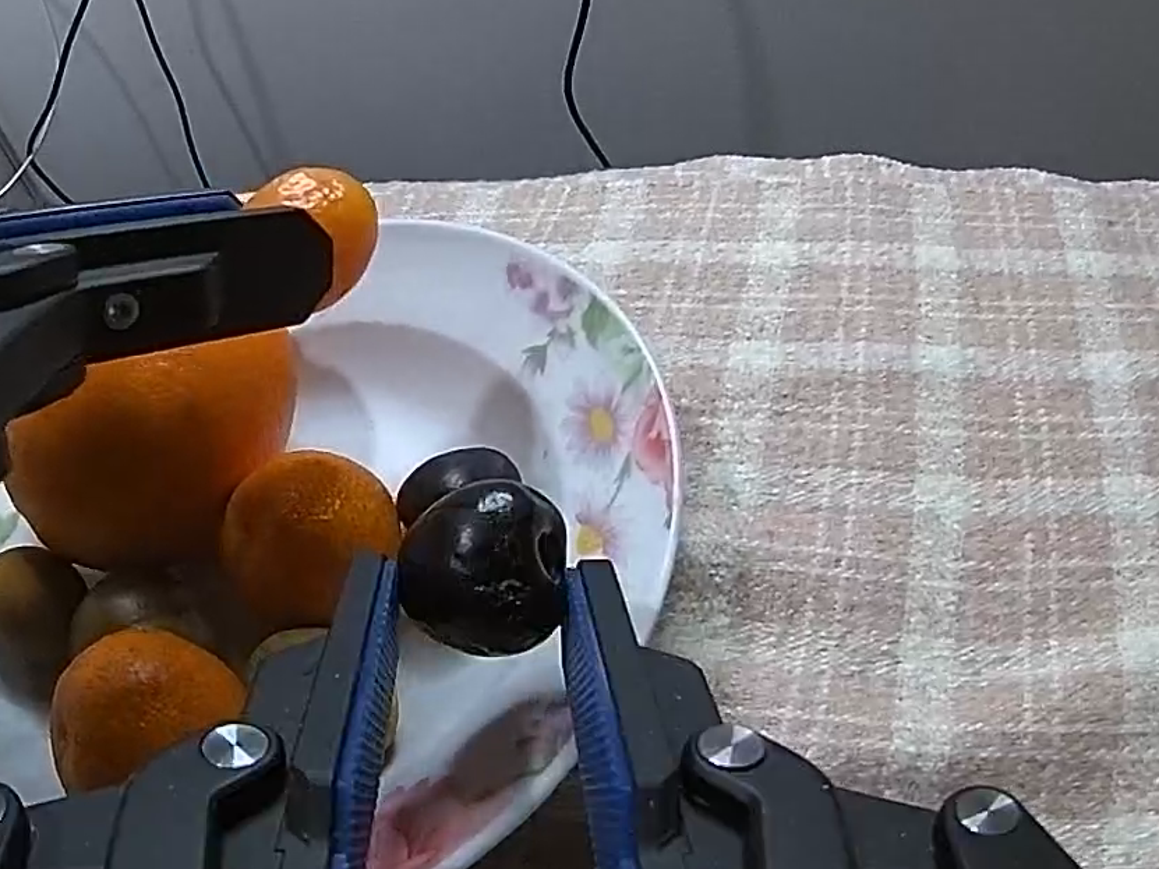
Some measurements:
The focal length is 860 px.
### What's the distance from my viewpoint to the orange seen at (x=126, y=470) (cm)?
Around 16.1 cm.

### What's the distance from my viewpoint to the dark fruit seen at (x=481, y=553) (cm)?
Around 11.3 cm.

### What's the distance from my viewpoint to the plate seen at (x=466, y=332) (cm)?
Around 20.6 cm.

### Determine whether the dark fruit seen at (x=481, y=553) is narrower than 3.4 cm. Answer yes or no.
Yes

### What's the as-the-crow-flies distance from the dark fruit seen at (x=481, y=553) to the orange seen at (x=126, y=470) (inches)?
Around 3.3 in, point to point.

